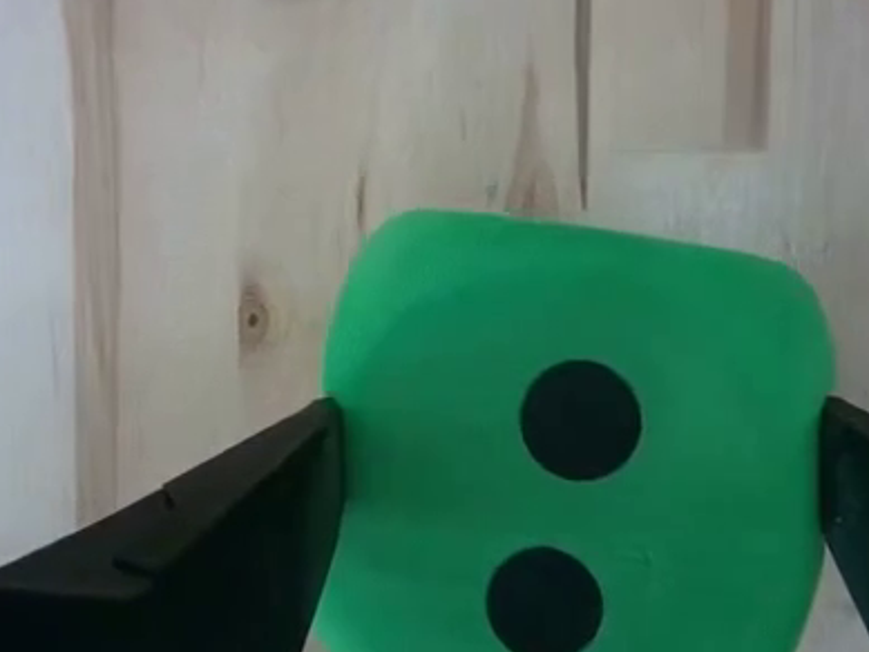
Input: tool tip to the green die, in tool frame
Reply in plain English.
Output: 1 millimetre left, 12 millimetres up and 5 millimetres back, relative to the hand.
